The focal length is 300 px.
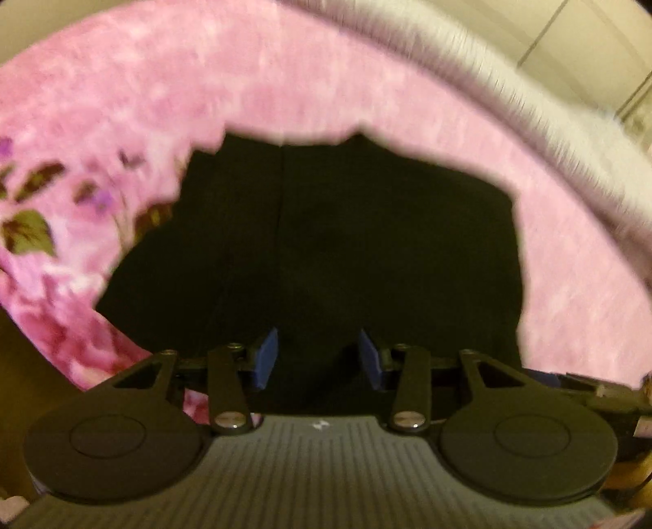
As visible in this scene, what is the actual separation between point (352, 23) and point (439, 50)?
222 mm

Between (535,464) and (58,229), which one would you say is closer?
(535,464)

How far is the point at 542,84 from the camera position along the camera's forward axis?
4.431 feet

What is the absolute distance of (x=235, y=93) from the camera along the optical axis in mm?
384

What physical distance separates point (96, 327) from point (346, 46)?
726 mm

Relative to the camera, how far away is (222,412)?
63mm

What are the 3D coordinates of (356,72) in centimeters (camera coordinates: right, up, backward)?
(7.5, 37.6, -53.2)

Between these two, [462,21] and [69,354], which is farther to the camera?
[462,21]

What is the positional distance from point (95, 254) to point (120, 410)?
0.730 feet

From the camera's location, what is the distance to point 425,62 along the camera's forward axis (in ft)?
1.954

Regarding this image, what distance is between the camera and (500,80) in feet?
1.956

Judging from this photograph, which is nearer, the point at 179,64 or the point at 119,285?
the point at 119,285

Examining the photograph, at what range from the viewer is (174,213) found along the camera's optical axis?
0.858ft

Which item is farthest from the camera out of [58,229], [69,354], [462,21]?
[462,21]

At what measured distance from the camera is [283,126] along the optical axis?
378 mm

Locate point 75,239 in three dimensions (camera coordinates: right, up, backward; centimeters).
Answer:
(-22.1, 1.7, -21.1)

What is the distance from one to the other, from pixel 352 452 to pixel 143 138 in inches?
14.24

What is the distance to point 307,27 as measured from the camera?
0.598 metres

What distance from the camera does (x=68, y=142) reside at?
0.810ft

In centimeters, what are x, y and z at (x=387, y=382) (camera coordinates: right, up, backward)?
(2.4, -4.3, -9.7)

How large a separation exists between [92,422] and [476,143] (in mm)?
703

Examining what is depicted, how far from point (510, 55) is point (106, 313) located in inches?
88.09

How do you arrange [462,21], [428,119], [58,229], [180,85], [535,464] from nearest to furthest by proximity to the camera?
1. [535,464]
2. [58,229]
3. [180,85]
4. [428,119]
5. [462,21]
